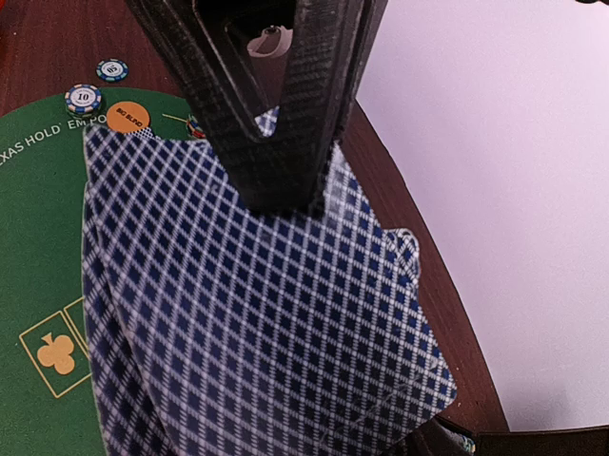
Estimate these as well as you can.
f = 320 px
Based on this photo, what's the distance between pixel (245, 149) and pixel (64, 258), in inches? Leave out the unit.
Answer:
9.4
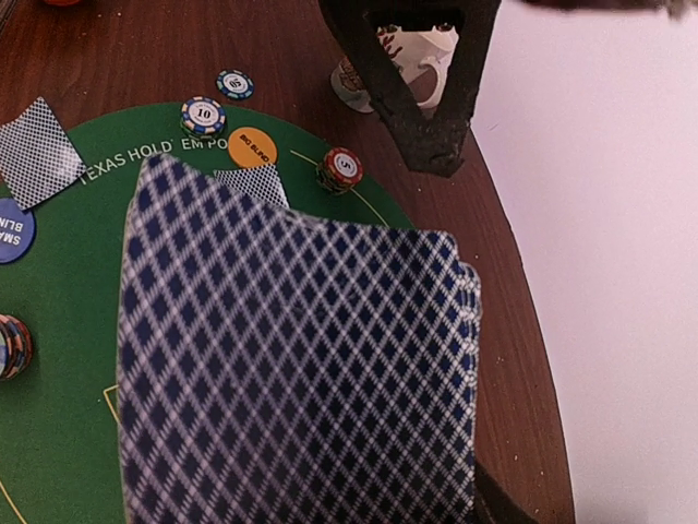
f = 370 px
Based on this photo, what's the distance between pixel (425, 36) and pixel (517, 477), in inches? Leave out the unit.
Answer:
21.4
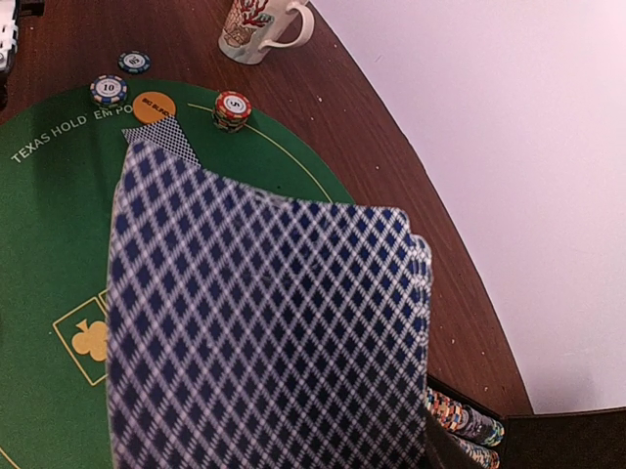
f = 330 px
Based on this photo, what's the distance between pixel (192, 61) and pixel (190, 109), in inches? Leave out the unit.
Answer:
3.7
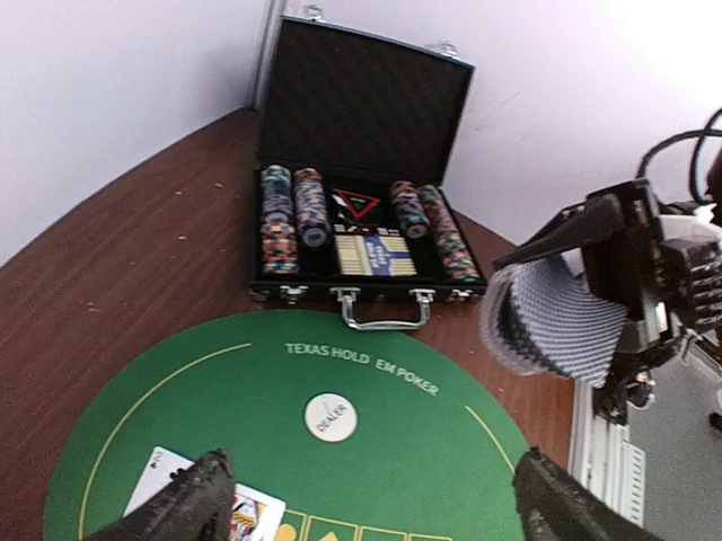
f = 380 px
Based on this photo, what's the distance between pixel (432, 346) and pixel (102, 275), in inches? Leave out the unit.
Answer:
15.2
